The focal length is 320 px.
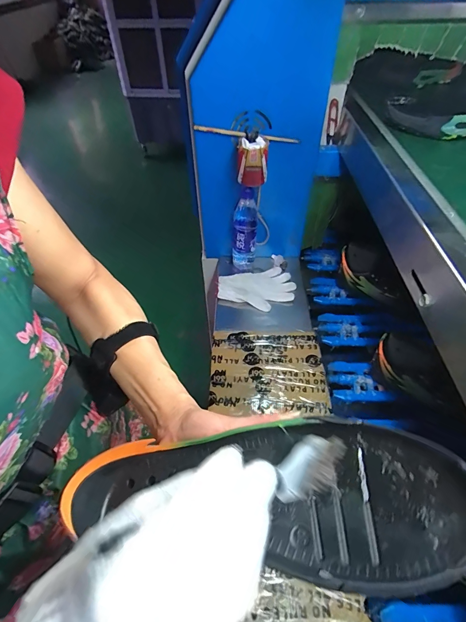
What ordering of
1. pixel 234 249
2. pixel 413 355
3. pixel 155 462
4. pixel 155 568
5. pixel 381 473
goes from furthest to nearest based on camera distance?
pixel 234 249
pixel 413 355
pixel 155 462
pixel 381 473
pixel 155 568

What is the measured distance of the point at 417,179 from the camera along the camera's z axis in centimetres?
47.3

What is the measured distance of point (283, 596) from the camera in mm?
453

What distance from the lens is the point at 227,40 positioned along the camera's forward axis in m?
0.745

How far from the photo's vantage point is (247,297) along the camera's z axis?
0.820 m

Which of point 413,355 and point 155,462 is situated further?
point 413,355

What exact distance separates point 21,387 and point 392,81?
3.132 ft

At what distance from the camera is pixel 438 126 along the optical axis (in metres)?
0.559

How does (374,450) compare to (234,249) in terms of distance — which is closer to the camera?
(374,450)

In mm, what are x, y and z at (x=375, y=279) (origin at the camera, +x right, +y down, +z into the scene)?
(358, -78, 810)

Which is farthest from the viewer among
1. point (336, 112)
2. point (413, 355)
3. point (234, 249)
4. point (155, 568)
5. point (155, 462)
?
point (234, 249)

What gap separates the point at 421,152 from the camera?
0.625m

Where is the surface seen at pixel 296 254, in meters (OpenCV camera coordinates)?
(0.188, -0.168, 0.962)

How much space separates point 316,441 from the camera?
236mm

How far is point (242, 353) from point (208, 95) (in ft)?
2.300

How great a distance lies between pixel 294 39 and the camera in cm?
65.0

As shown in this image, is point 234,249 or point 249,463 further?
point 234,249

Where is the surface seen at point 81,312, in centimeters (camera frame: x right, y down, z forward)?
(-17.8, 0.2, 38.0)

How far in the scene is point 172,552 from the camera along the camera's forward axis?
181 millimetres

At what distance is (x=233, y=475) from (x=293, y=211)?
2.673 feet

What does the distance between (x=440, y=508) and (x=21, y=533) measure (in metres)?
0.336

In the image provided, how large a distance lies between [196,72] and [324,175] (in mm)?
443

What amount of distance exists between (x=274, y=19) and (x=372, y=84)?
0.251m
